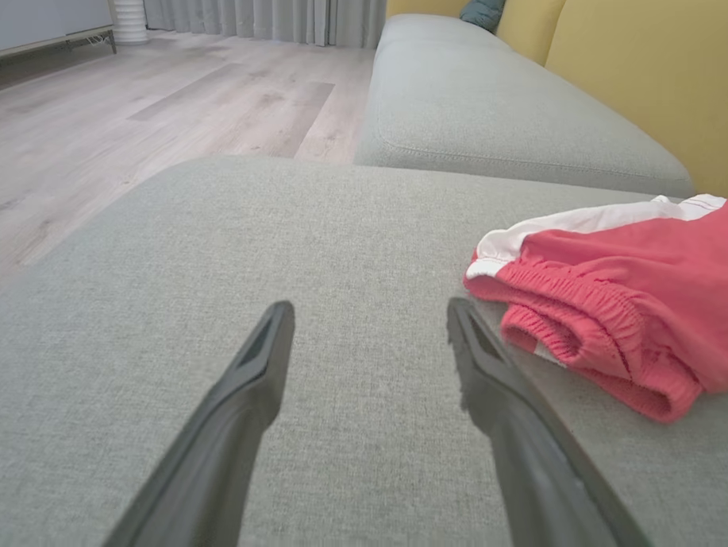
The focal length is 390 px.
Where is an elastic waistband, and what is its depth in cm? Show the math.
Pixel: (575, 316)
Edge pixels: (578, 372), (624, 288)
Size in the image = √((624 − 578)² + (372 − 288)²) = 96 px
Physical size ≈ 4.7 cm
Distance = focal length × physical size / size in the image = 390 × 4.7 / 96 = 19.1 cm
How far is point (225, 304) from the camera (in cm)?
24.1
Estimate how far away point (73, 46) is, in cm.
255.8
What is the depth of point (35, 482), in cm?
16.1
